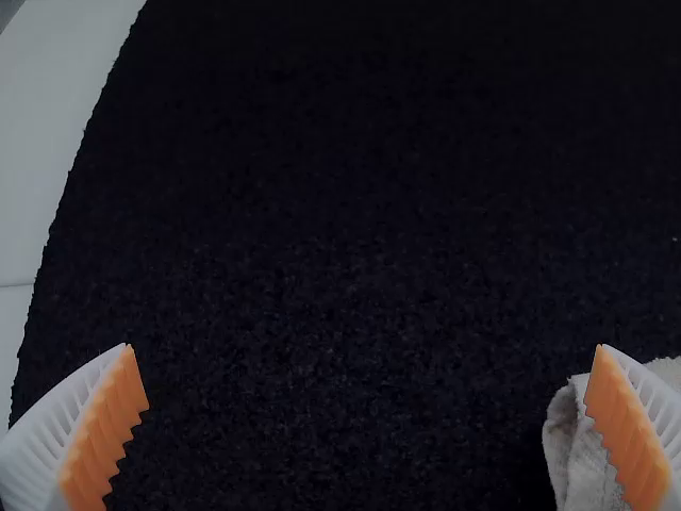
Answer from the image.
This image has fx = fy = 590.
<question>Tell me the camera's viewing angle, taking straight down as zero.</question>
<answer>About 34 deg.</answer>
